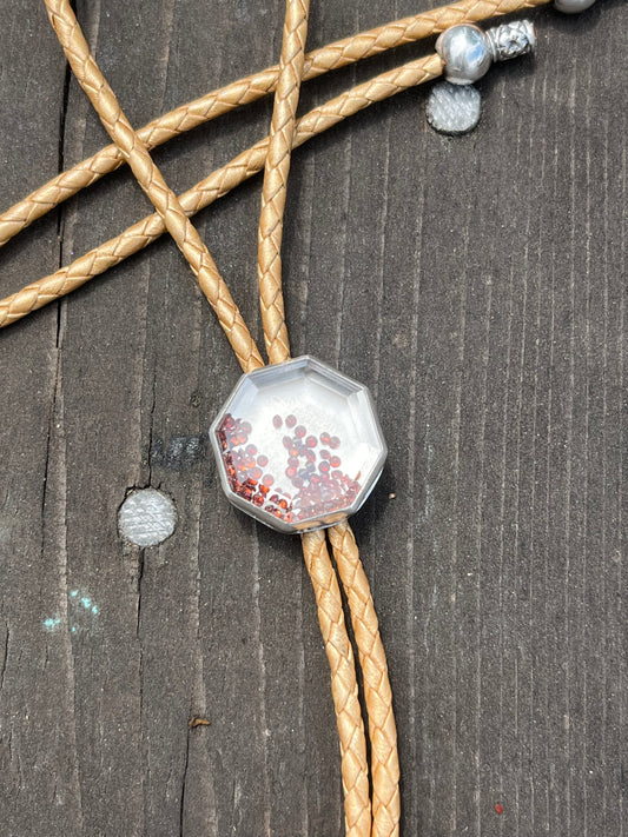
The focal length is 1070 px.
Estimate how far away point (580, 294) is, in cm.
21.0
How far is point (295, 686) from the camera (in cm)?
19.8
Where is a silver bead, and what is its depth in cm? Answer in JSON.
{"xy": [464, 53], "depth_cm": 20.0}
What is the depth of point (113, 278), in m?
0.203
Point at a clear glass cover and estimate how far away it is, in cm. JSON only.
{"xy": [297, 445], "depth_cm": 19.6}
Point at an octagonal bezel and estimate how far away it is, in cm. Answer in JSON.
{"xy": [354, 402], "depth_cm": 19.6}
